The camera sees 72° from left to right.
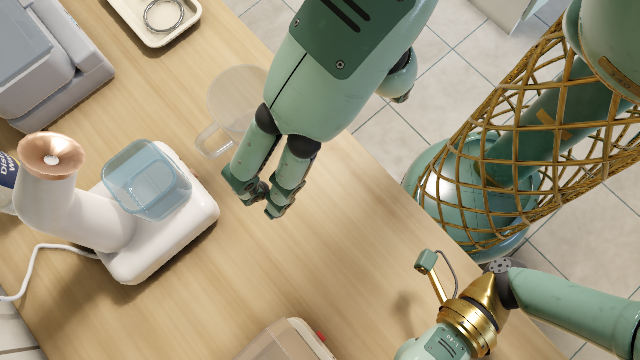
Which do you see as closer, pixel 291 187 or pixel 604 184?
pixel 291 187

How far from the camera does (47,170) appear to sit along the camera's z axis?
15.03 inches

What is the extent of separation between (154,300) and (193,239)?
0.10 m

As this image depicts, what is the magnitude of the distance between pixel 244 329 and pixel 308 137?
1.567 ft

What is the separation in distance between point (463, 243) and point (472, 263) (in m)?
0.58

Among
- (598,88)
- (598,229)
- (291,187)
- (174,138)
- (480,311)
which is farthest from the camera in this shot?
(598,229)

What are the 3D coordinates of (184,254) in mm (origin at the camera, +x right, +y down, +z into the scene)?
(-191, 105, 622)

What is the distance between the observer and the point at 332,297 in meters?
0.60

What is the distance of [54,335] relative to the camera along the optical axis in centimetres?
60.0

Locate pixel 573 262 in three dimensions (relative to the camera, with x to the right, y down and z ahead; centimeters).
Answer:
(81.6, 26.6, 142.3)

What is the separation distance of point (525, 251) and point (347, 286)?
1054mm

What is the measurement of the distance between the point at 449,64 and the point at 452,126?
0.806 ft

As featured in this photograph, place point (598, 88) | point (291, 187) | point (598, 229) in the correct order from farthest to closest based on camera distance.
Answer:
point (598, 229) > point (598, 88) > point (291, 187)

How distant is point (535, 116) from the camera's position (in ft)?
3.02

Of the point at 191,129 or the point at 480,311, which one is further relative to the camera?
the point at 191,129

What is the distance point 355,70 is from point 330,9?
2.3 centimetres

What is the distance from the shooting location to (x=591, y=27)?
1.500 ft

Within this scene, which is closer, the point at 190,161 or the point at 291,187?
the point at 291,187

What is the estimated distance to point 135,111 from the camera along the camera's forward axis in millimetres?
685

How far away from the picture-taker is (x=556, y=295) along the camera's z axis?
0.42 meters

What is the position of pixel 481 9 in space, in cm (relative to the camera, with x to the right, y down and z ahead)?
(61.1, -64.5, 167.1)

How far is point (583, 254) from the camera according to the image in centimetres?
142.8

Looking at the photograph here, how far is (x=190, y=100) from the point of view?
685 millimetres
